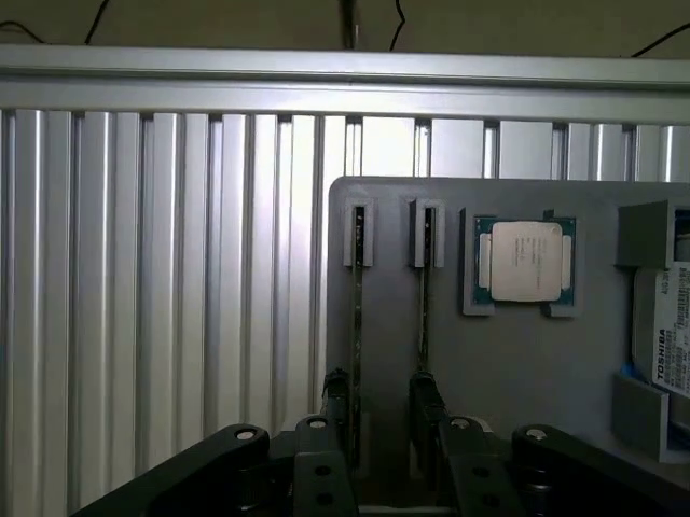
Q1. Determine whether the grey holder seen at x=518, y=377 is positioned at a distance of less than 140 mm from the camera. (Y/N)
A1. N

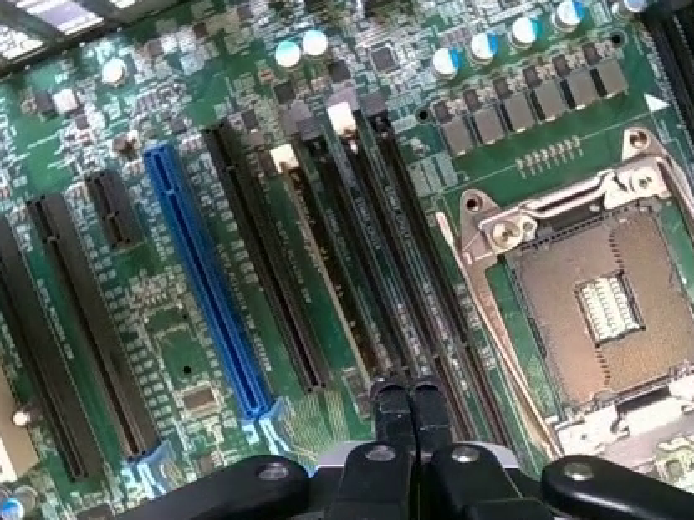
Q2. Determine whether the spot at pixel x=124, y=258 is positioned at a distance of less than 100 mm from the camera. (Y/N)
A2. N

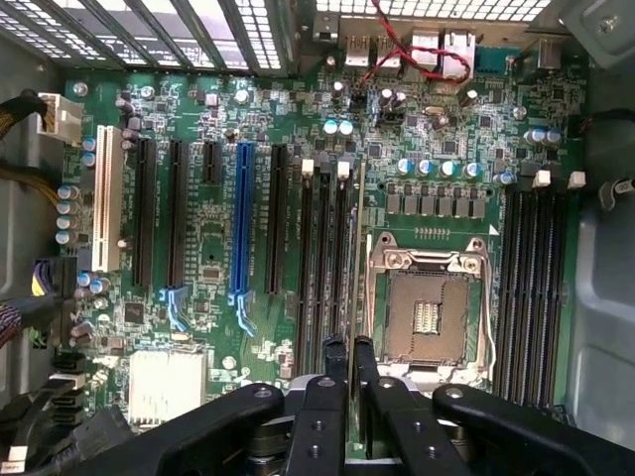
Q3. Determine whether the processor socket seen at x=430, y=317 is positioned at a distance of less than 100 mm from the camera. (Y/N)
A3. N

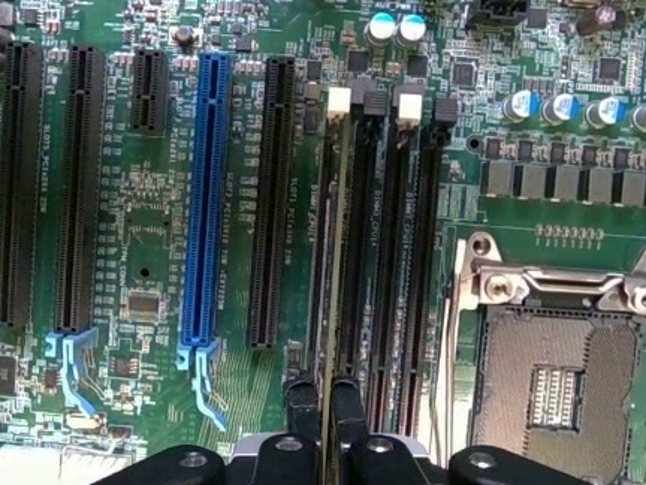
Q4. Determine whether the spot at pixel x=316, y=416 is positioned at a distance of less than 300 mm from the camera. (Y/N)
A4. Y

